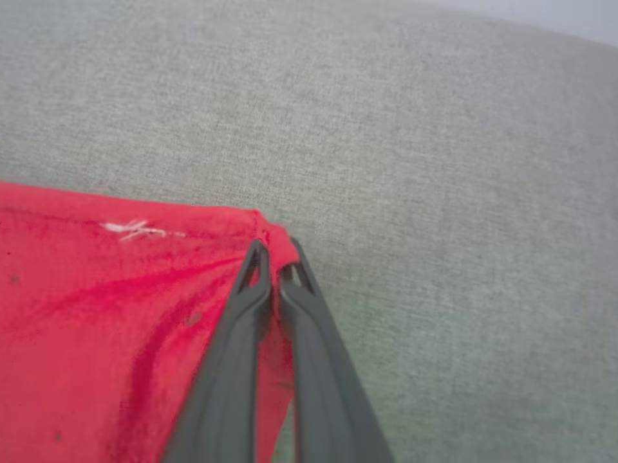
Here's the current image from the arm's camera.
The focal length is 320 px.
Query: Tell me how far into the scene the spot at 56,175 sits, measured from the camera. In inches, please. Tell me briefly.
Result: The range from the camera to the spot at 56,175 is 5.4 inches.
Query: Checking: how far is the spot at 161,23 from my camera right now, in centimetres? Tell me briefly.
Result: From where the picture was taken, the spot at 161,23 is about 18.5 centimetres away.
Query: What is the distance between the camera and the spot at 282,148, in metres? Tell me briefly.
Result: The spot at 282,148 has a depth from the camera of 0.159 metres.
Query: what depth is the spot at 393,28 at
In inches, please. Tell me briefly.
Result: Looking through the camera, the spot at 393,28 is about 8.3 inches away.
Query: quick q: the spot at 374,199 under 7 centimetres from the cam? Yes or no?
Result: No.
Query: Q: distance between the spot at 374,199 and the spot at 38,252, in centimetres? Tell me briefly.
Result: The Euclidean distance from the spot at 374,199 to the spot at 38,252 measures 15.5 centimetres.
